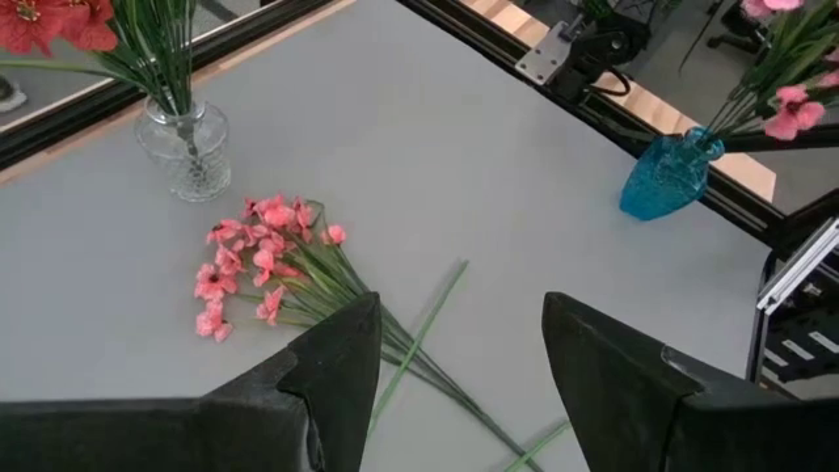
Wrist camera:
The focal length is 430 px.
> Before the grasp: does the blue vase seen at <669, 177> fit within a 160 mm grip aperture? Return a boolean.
True
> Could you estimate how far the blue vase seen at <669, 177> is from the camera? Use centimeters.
49.5 cm
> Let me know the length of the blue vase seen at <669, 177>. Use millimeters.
121 mm
